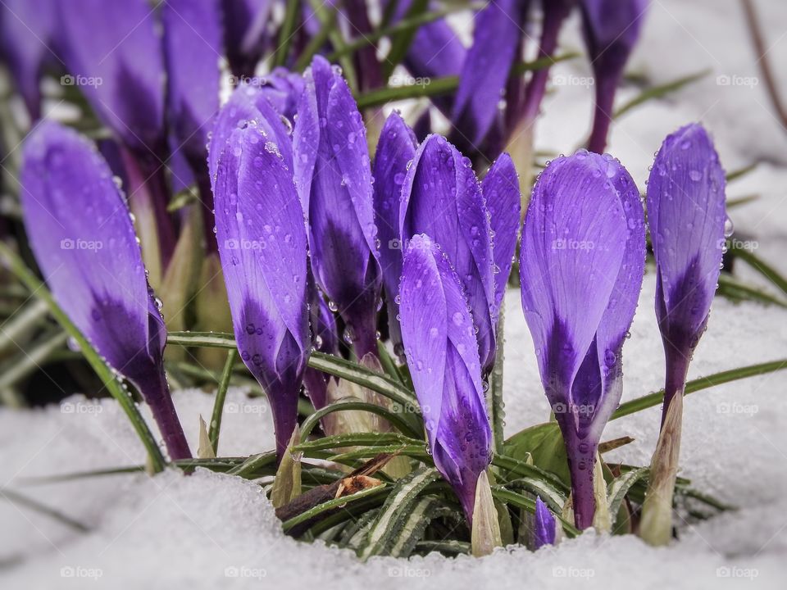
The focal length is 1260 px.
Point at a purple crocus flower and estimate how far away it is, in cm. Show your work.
Pixel: (582, 297)
Edge pixels: (579, 527), (585, 150)
Apparent span = √((585 - 579)² + (527 - 150)²) = 377 px
Real span ≈ 8.2 cm
Depth = focal length × real span / apparent span = 1260 × 8.2 / 377 = 27.4 cm
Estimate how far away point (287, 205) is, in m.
0.285
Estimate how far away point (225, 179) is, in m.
0.283
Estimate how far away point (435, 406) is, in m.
0.276
